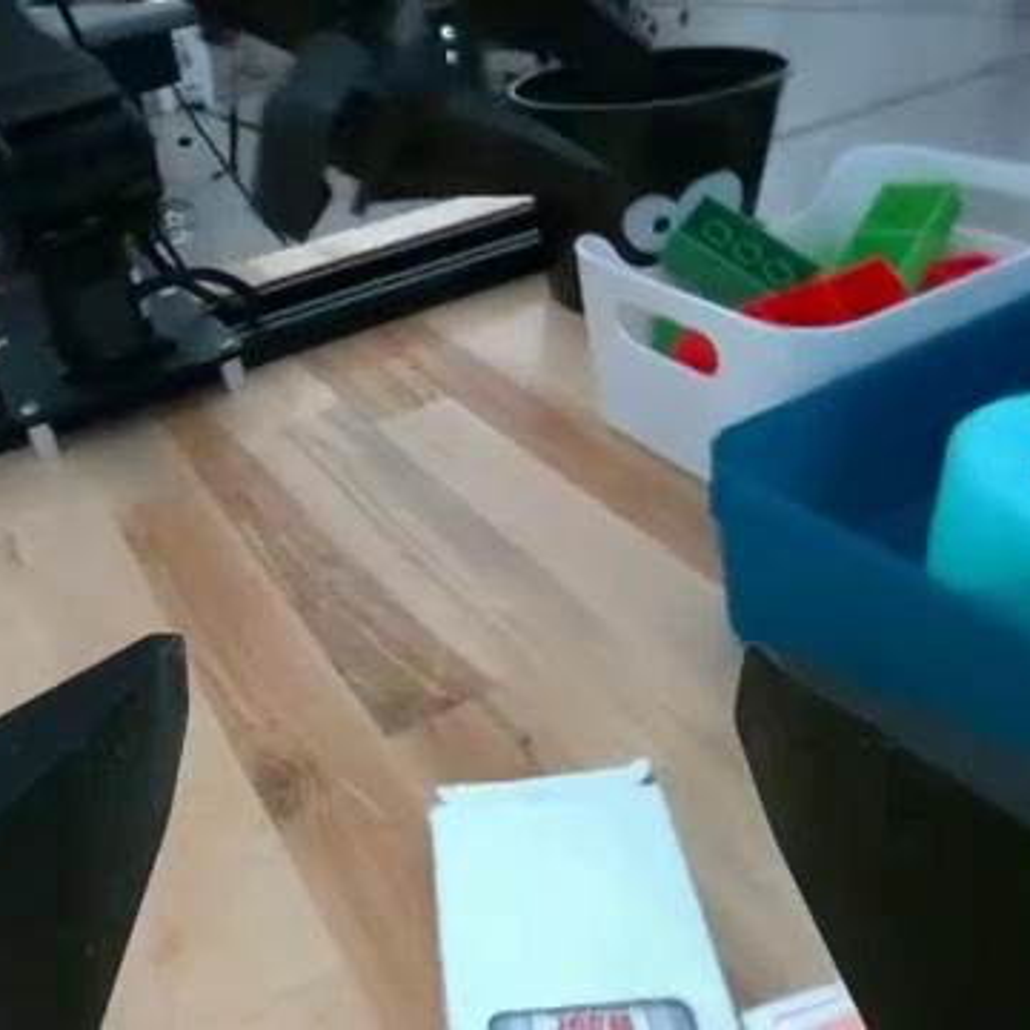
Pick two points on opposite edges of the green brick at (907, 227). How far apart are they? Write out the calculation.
Physical size ≈ 3.6 cm
Edges: (866, 216), (949, 238)
Size in the image = √((949 − 866)² + (238 − 216)²) = 86 px
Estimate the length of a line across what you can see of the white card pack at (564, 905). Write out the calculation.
Physical size ≈ 6.1 cm
Edges: (438, 917), (697, 894)
Size in the image = √((697 − 438)² + (917 − 894)²) = 260 px
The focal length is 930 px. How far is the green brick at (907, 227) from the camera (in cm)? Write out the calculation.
Depth = focal length × physical size / size in the image = 930 × 3.6 / 86 = 38.9 cm
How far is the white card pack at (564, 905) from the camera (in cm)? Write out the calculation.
Depth = focal length × physical size / size in the image = 930 × 6.1 / 260 = 21.8 cm
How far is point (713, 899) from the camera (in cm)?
23.5
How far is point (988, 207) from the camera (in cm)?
41.9
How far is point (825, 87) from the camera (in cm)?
414.1
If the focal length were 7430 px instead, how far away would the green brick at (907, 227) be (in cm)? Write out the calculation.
Depth = focal length × physical size / size in the image = 7430 × 3.6 / 86 = 311.0 cm
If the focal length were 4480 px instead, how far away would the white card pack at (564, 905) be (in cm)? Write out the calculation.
Depth = focal length × physical size / size in the image = 4480 × 6.1 / 260 = 105.1 cm
